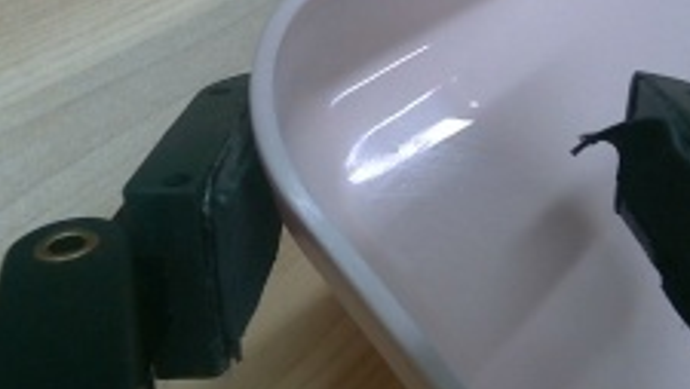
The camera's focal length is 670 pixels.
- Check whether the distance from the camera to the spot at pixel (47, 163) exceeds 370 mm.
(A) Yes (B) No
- B
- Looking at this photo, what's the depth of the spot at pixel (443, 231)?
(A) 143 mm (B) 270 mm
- A
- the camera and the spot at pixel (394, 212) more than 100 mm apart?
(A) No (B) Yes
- B
